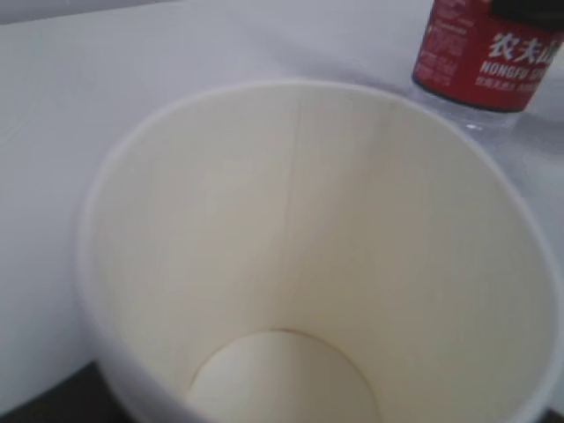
distance from camera to the surface at <262, 404> (centimeters) = 13.5
range to the surface at <250, 71> (centimeters) = 32.2
the surface at <262, 404>–the surface at <258, 52> distance (centimeters) = 28.3
greater camera distance (the surface at <30, 270>, the surface at <328, 63>) = surface at <328, 63>
more distant of the surface at <107, 141> / the surface at <178, 99> = surface at <178, 99>
the surface at <258, 52> depth from viewpoint (centimeters) = 35.2
